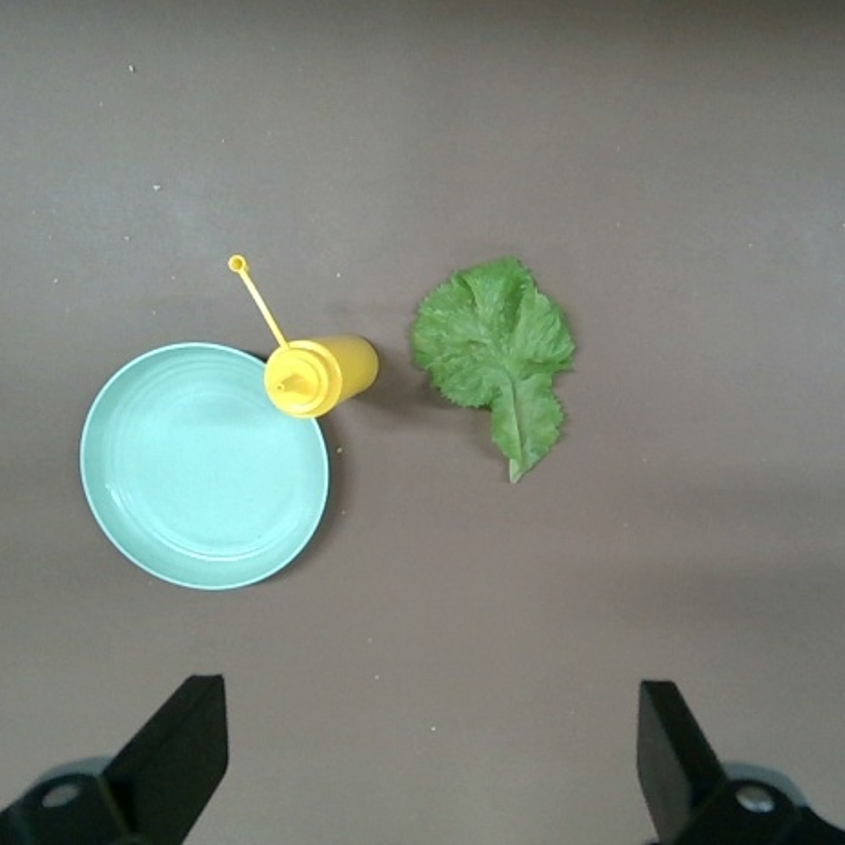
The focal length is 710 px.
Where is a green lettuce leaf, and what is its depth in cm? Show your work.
Location: (490, 337)
Endpoints: (445, 283), (560, 424)
Span in the image = √((560 − 445)² + (424 − 283)²) = 182 px
True span ≈ 14.1 cm
Distance from the camera = focal length × true span / span in the image = 710 × 14.1 / 182 = 55.0 cm
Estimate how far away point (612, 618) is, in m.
0.59
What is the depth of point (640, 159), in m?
0.53
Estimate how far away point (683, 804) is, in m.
0.12
